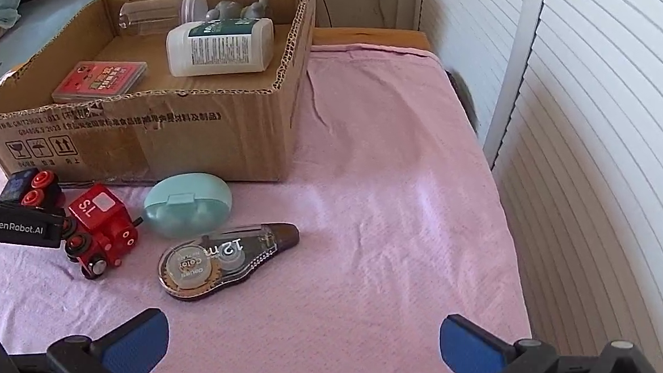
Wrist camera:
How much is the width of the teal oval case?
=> 58 millimetres
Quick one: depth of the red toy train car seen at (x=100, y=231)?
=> 243 millimetres
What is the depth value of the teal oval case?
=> 254 millimetres
